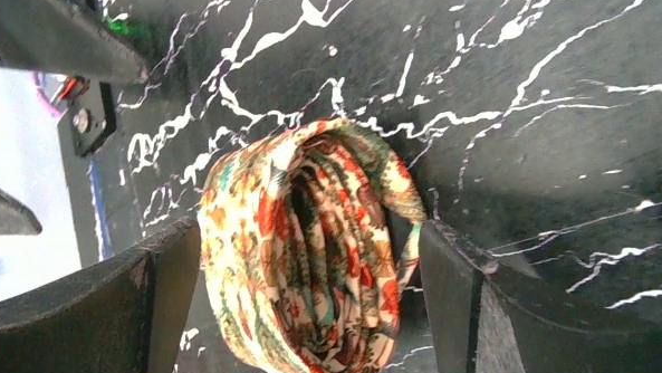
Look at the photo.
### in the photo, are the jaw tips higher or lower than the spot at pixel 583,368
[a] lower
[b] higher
b

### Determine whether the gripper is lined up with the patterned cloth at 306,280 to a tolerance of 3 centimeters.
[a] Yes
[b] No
b

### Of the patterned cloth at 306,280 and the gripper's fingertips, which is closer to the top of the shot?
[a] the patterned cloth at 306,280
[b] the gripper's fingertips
b

